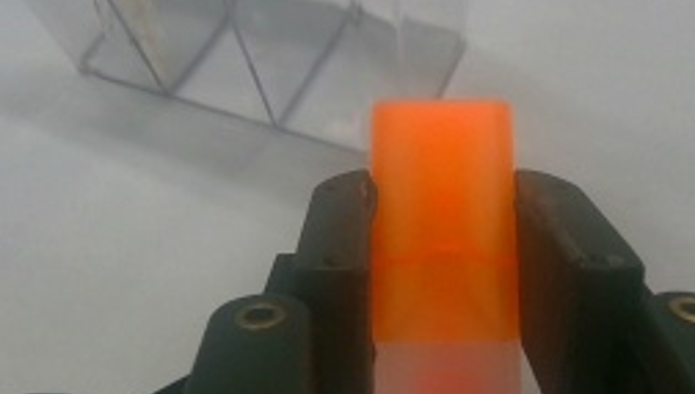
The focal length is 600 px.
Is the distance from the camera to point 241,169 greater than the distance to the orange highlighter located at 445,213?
yep
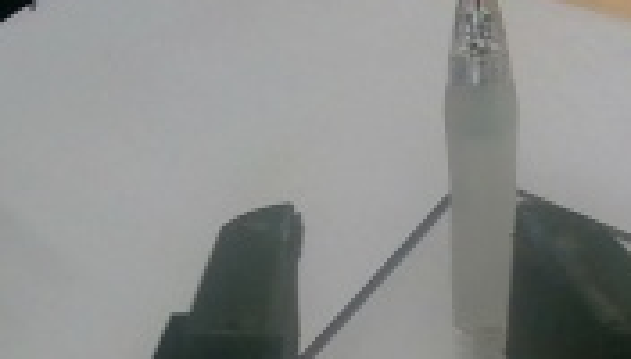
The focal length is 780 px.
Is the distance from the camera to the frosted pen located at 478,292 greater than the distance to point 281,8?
nope
